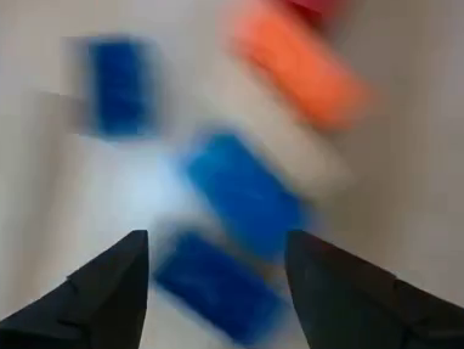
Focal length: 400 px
Input: Tearing strips off a print of this image starting at its top, which of the orange studded block at pixel (277, 43) or the blue block at pixel (222, 291) is torn away first?
Output: the orange studded block
Input: If the image is read out row by row starting from the top, is the orange studded block at pixel (277, 43) reached after the blue block at pixel (222, 291)?
Output: no
